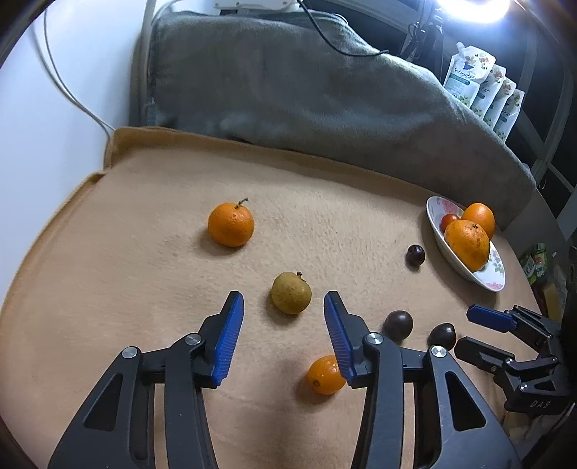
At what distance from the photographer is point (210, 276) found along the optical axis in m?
0.152

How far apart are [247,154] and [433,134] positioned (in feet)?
0.846

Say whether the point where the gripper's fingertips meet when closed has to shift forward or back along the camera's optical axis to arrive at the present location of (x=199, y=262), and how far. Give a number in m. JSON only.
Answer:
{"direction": "forward", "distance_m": 0.027}

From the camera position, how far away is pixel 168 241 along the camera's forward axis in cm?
16.2

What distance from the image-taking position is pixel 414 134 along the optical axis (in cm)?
23.5

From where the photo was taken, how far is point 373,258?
0.204 meters

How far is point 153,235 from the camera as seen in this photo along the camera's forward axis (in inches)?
6.36

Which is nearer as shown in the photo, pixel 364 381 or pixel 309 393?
pixel 364 381

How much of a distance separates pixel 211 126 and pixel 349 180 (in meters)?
0.198

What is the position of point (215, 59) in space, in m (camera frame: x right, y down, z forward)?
(-0.083, -0.219, 0.194)

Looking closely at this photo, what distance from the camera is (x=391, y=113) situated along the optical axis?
0.226m

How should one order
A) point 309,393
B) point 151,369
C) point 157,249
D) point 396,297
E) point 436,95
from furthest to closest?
point 436,95 > point 396,297 > point 157,249 > point 309,393 > point 151,369

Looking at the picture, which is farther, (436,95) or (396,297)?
(436,95)

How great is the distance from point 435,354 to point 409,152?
0.911ft

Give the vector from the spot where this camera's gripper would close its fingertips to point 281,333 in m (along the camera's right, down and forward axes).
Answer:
(-0.001, 0.027, 0.007)

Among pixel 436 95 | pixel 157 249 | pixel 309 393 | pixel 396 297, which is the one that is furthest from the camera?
pixel 436 95

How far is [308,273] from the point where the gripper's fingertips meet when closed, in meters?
0.049

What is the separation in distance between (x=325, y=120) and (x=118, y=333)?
284 mm

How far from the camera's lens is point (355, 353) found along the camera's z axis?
0.232ft

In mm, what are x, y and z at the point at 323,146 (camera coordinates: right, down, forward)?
(49, -118, 260)

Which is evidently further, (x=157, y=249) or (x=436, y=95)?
(x=436, y=95)

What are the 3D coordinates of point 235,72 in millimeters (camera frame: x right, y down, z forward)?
(-59, -201, 207)

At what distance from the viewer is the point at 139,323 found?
0.113 metres

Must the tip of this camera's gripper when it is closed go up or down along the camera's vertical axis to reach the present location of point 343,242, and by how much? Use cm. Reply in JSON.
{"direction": "up", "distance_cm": 3.2}

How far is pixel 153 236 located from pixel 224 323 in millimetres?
116

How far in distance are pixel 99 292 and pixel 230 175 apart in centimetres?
17.8

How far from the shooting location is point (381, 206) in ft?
0.871
